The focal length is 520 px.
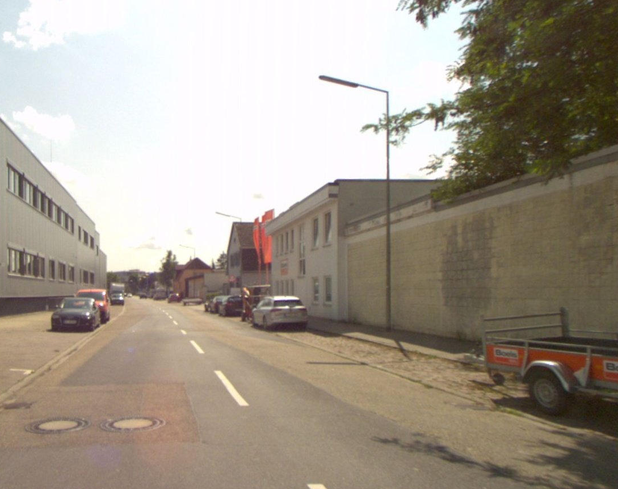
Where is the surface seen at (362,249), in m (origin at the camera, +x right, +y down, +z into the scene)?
(1.86, 0.26, 23.07)

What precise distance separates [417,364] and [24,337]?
41.2ft

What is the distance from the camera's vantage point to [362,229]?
22803 millimetres

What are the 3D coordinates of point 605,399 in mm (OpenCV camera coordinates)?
(3217, 1849, 7201)

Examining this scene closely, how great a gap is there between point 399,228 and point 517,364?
1176 cm

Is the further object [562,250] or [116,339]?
[116,339]

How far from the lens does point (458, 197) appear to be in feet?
55.0

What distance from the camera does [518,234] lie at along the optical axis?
14109 millimetres

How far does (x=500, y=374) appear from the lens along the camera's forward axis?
345 inches

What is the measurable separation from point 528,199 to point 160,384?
372 inches

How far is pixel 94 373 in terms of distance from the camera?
9874mm

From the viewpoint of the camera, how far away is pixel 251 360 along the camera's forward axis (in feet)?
40.0

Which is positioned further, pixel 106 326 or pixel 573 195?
pixel 106 326

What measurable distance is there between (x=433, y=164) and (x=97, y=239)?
2320 inches

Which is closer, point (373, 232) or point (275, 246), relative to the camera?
point (373, 232)

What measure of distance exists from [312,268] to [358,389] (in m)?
19.3

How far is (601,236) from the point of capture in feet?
39.3

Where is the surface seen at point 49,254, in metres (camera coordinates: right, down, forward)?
(-19.65, 0.47, 36.00)

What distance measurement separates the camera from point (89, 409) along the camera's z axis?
22.6 feet

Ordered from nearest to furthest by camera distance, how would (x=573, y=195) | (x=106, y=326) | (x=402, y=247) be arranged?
(x=573, y=195) → (x=402, y=247) → (x=106, y=326)

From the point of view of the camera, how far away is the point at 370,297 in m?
22.1

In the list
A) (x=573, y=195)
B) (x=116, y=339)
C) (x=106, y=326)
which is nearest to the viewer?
(x=573, y=195)

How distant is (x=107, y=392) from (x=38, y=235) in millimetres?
28945
